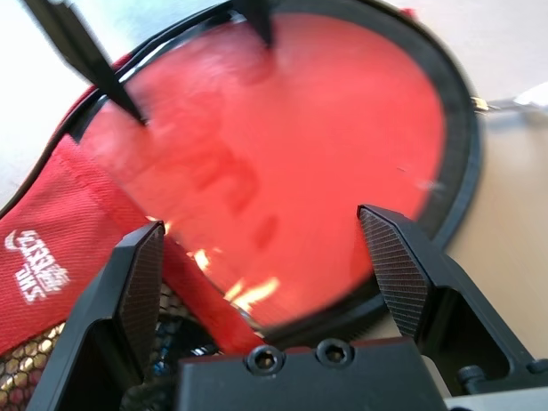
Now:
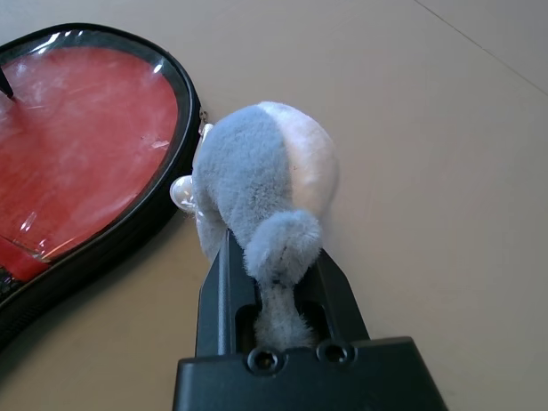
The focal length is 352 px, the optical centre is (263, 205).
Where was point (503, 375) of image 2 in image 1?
out of view
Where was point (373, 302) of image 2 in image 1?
out of view
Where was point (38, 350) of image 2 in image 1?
out of view
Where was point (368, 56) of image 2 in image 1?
out of view
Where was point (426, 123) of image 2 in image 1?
out of view
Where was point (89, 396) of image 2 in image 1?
out of view
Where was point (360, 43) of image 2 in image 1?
out of view
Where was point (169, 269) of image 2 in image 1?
hidden
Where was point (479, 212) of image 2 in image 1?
out of view
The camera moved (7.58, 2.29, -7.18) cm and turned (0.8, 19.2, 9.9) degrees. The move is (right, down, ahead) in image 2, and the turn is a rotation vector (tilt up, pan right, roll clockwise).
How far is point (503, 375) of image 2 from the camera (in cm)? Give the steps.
Match in image 1: out of view, so can't triangulate
Depth by eye: about 19.4 cm
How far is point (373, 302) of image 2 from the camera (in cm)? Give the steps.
Match in image 1: out of view, so can't triangulate
Depth by eye: about 20.4 cm
